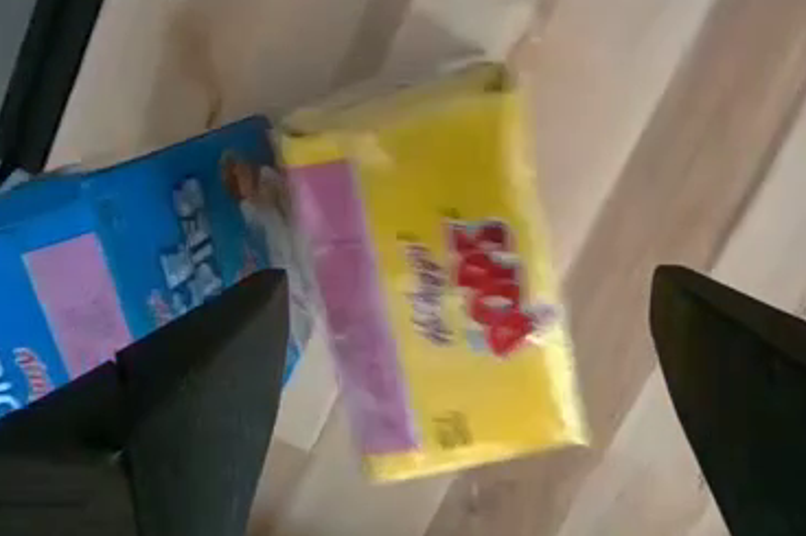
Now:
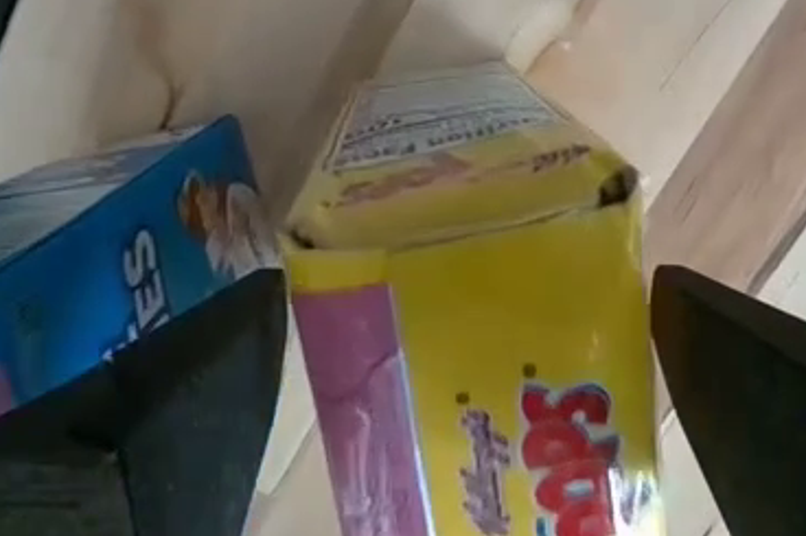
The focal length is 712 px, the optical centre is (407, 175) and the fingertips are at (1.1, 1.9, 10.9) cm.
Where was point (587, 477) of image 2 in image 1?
[500, 295]
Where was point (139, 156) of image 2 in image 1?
[187, 140]
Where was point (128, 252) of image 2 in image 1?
[178, 192]
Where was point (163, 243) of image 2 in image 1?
[208, 192]
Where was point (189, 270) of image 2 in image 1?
[228, 218]
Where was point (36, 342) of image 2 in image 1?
[116, 227]
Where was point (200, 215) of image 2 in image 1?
[237, 182]
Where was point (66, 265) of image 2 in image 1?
[132, 189]
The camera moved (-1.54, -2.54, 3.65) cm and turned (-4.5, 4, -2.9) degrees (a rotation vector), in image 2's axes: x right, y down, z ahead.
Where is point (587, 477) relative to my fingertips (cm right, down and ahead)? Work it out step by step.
Same point in image 1: (500, 295)
Lens distortion: small
Without the rotation = (500, 295) rotated by (4.5, -4, 2.9) degrees = (444, 241)
Parallax in y = 241 − 477 = -236 px
Pixels from centre = 241 − 175 = 66 px
Depth = (focal length × move down − pixels from centre × move ahead) / parallax = (712 × (-2.54) − 66 × 3.65) / (-236) = (-1808.48 − 240.9) / (-236) = -2049.38 / (-236) = 8.7 cm
Right of the camera = (x − centre x) × depth / focal length = (587 − 407) × 8.7 / 712 = 2.2 cm
Down from the camera = (y − centre y) × depth / focal length = (477 − 175) × 8.7 / 712 = 3.7 cm
From the fingertips = (right, down, depth) − fingertips = (2.2, 3.7, 8.7) − (1.1, 1.9, 10.9) = (1.1, 1.8, -2.2) cm
Is that point where the fingertips would close? maybe
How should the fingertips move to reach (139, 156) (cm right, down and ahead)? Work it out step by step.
Same point in image 1: (187, 140)
Lens distortion: small
Without the rotation = (187, 140) rotated by (4.5, -4, 2.9) degrees = (133, 69)
Parallax in y = 69 − 156 = -87 px
Pixels from centre = 69 − 175 = -106 px
Depth = (focal length × move down − pixels from centre × move ahead) / parallax = (712 × (-2.54) − (-106) × 3.65) / (-87) = (-1808.48 − (-386.9)) / (-87) = -1421.58 / (-87) = 16.3 cm
Right of the camera = (x − centre x) × depth / focal length = (139 − 407) × 16.3 / 712 = -6.1 cm
Down from the camera = (y − centre y) × depth / focal length = (156 − 175) × 16.3 / 712 = -0.4 cm
From the fingertips = (right, down, depth) − fingertips = (-6.1, -0.4, 16.3) − (1.1, 1.9, 10.9) = (-7.2, -2.3, 5.4) cm
Is that point where the fingertips would close? no
